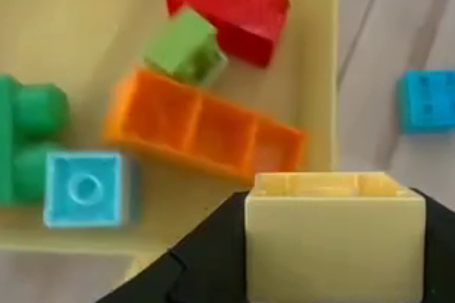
Passing an item from the spot of the pale yellow studded plastic block at 334,237 to the spot of the small light-blue block at 84,187, which image direction does it move: right or left?
Left
A robot ignoring depth compares the image sizes of the pale yellow studded plastic block at 334,237 and the orange long block at 202,127. Would it overestimate or underestimate the true size of the pale yellow studded plastic block at 334,237 relative to the orange long block at 202,127?
Overestimate
Treated as a south-up map, would the orange long block at 202,127 lie to the north of the small light-blue block at 84,187?
No
If the photo is trimmed a little at a time from the top, which of the small light-blue block at 84,187 or the orange long block at 202,127 gets cut off first?
The orange long block
If this photo were mirrored by mistake, on which side of the pale yellow studded plastic block at 334,237 would the small light-blue block at 84,187 appear, right or left?
Right
